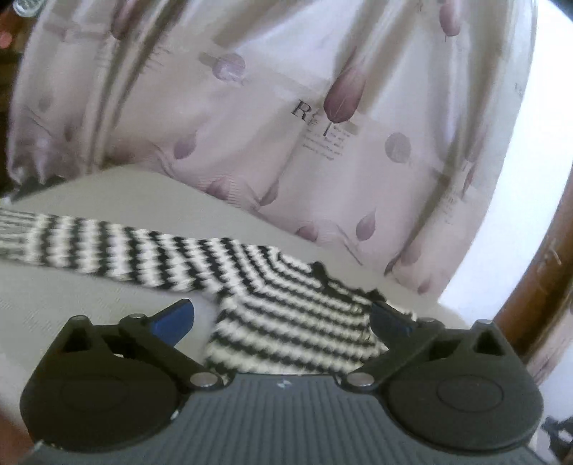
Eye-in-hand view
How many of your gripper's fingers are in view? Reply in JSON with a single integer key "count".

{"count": 2}

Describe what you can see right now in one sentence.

A black-and-white zigzag-patterned garment lies spread out on a pale grey surface, with light pinkish fabric printed with leaf-like shapes behind it and two black gripper fingers in the foreground.

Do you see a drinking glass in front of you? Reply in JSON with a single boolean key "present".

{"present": false}

Distance between the black-and-white zigzag knit sweater seen at 287,315 and the spot at pixel 259,185 please

It's about 38.0cm.

